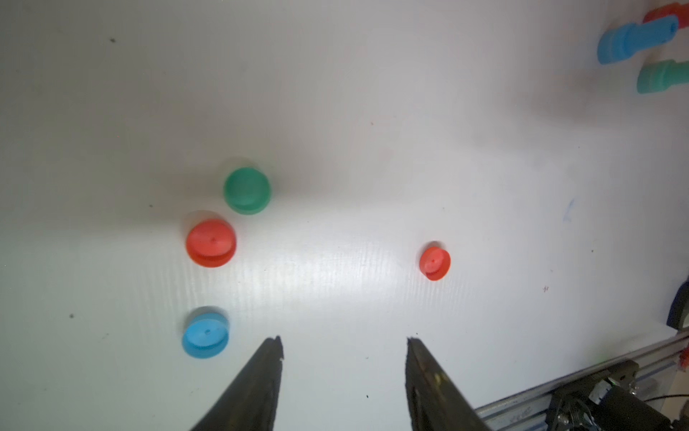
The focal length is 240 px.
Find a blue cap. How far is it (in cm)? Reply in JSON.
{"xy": [206, 336], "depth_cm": 15.5}
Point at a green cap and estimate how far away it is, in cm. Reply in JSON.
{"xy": [247, 186], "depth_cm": 14.4}
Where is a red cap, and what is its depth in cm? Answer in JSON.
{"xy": [211, 240], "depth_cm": 14.3}
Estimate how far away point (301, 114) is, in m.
0.147
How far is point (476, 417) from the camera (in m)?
0.060
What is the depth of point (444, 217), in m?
0.202
